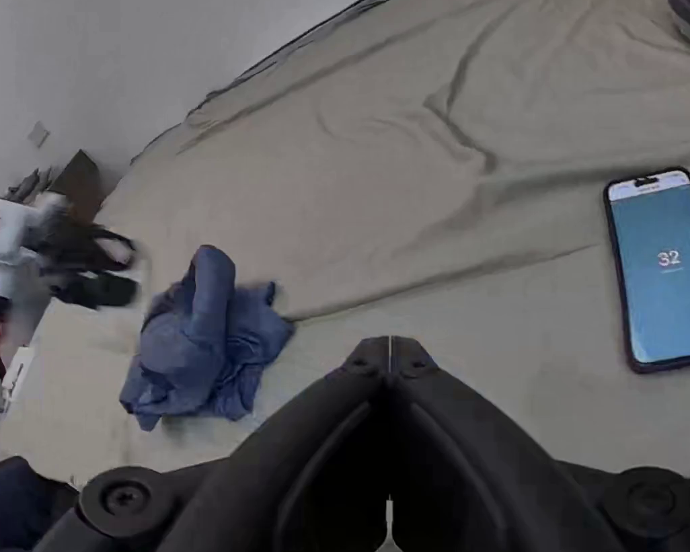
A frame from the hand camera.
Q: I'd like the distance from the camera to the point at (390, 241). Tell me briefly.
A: The point at (390, 241) sits 39.1 cm from the camera.
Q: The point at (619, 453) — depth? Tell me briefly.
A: The point at (619, 453) is at a depth of 18.1 cm.
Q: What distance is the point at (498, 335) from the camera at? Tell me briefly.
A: The point at (498, 335) has a depth from the camera of 27.5 cm.
